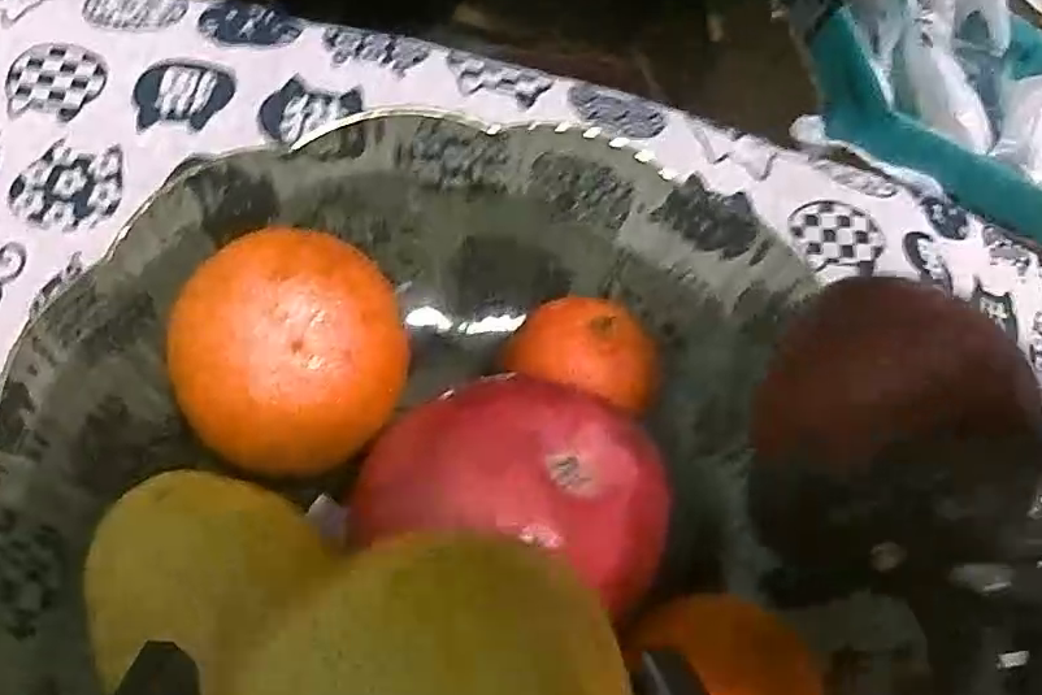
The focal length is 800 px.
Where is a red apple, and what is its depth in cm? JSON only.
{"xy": [517, 457], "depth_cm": 16.0}
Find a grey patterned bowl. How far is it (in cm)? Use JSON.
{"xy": [481, 224], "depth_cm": 26.4}
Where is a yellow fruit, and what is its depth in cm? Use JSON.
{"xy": [192, 557], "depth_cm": 15.5}
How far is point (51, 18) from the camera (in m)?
0.26
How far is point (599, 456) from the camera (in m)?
0.16
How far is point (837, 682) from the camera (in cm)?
20.2
